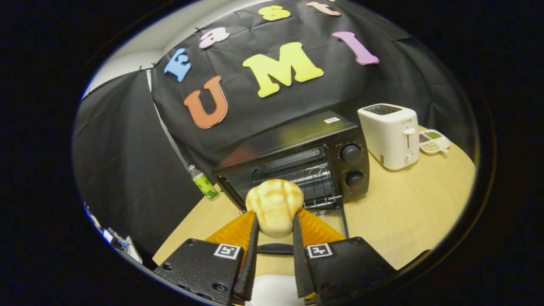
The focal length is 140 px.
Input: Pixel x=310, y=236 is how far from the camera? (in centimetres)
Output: 7.7 centimetres
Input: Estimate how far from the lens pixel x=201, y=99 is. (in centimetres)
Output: 65.4 centimetres
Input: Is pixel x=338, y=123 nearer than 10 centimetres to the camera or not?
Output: no
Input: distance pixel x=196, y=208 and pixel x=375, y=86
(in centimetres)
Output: 113.2 centimetres
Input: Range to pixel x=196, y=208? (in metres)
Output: 0.509 metres
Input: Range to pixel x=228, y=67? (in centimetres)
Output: 57.8 centimetres
